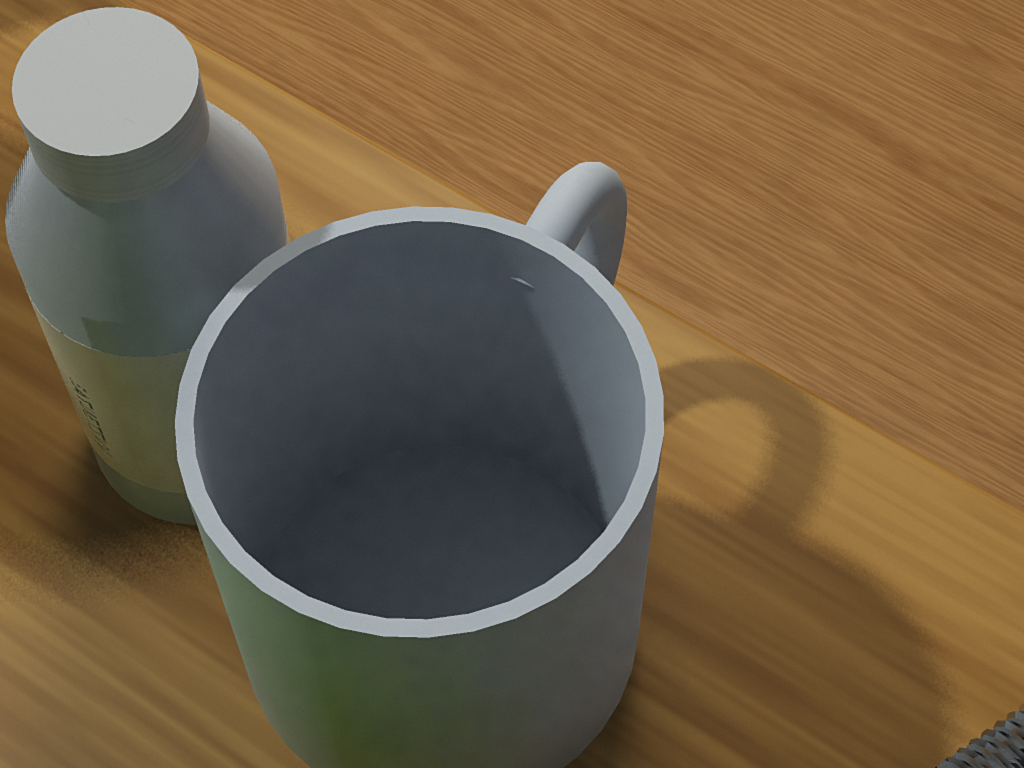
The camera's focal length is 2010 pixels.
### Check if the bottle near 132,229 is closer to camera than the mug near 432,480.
Yes.

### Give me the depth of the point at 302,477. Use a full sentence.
The estimated depth of the point at 302,477 from the camera is 15.9in.

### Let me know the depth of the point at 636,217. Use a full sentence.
The point at 636,217 has a depth from the camera of 48.1in.

